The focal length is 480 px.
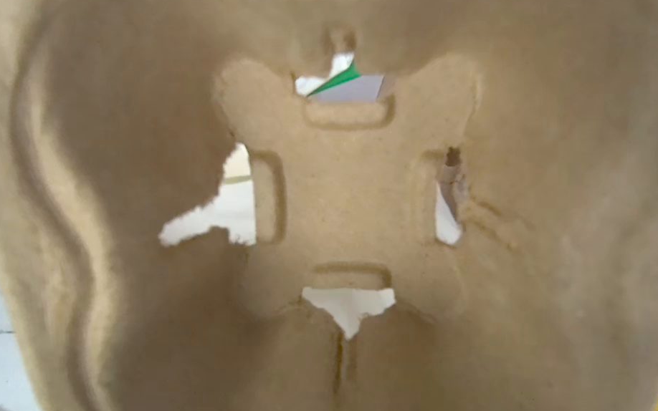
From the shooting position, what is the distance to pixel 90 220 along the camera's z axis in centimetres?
7.2

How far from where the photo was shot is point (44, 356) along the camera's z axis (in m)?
0.07

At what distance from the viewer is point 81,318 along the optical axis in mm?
76

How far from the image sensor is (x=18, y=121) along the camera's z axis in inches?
2.55

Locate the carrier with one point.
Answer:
[333, 177]

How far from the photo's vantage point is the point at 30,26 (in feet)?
0.20

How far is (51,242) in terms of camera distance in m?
0.07
